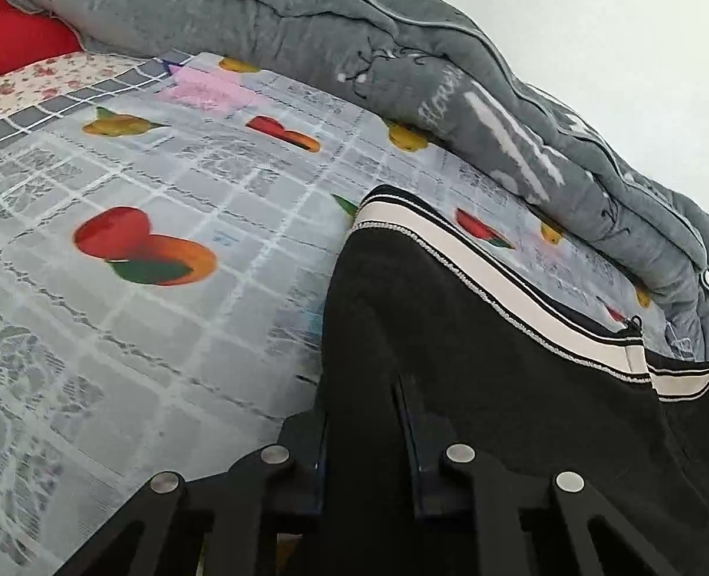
I need to know if the fruit-print sheet located at [147, 249] is closer than 9 cm to the camera. Return a boolean.
Answer:
False
I need to know if the rolled grey quilt located at [430, 78] is closer than 90 cm to the camera. Return a boolean.
Answer:
True
I need to know if the spot at pixel [66, 199] is closer than 8 cm to the camera. Return a boolean.
Answer:
False
I need to know if the spot at pixel [265, 372] is closer than 30 cm to the camera. Return a boolean.
Answer:
True
I need to know if the spot at pixel [456, 30] is closer than 100 cm to the camera. Return a boolean.
Answer:
True
I need to know if the spot at pixel [358, 270] is closer than 20 cm to the camera. Return a boolean.
Answer:
True
Tell me: the spot at pixel [522, 356] or the spot at pixel [318, 71], which is nearer the camera?
Answer:
The spot at pixel [522, 356].
how far away is the fruit-print sheet located at [147, 249] from the spot at pixel [66, 199]
Use cm.
Answer:
7.1 cm.
